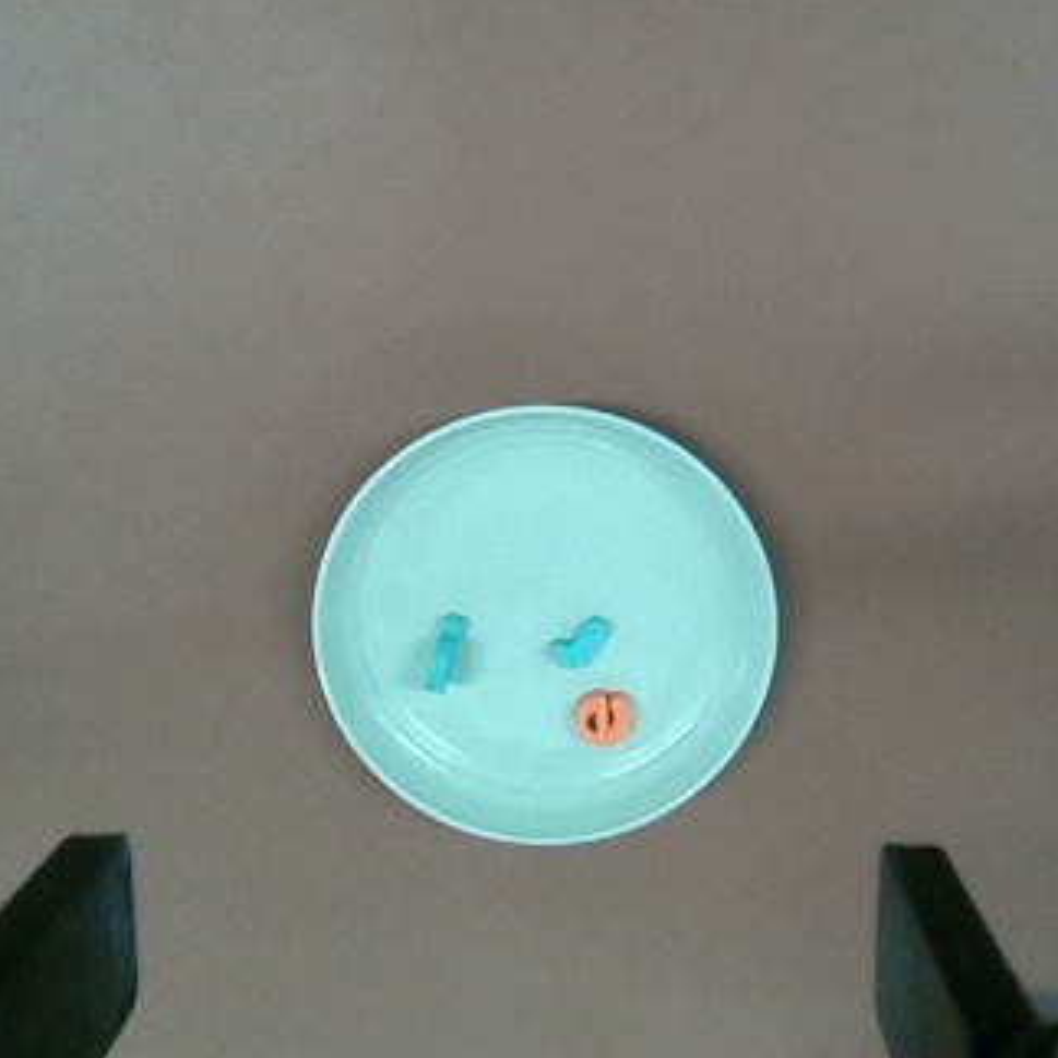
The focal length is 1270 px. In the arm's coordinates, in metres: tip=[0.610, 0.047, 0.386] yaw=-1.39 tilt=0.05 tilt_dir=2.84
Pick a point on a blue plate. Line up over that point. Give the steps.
Blue plate: at (532, 522)
Spot straight below the gripper: (588, 410)
Error right in the image ≈ -0.026 m
Error up in the image ≈ -0.052 m
Image right, in the arm's axes = (cos(yaw), sin(yaw)) = (cos(-1.39), sin(-1.39)) = (0.180, -0.984)
Image up, in the arm's axes = (-sin(yaw), cos(yaw)) = (0.984, 0.180)
Move = error right × image right + error up × image up = -0.026 × (0.180, -0.984) + (-0.052) × (0.984, 0.180) = (-0.056, 0.016) m
Target = tip + move = (0.610, 0.047) + (-0.056, 0.016) = (0.554, 0.063) m
Distance to move = √((-0.056)² + 0.016²) = 0.058 m
Lined up to begin with (within 0.02 m)? 0.058 ≥ 0.02, so no
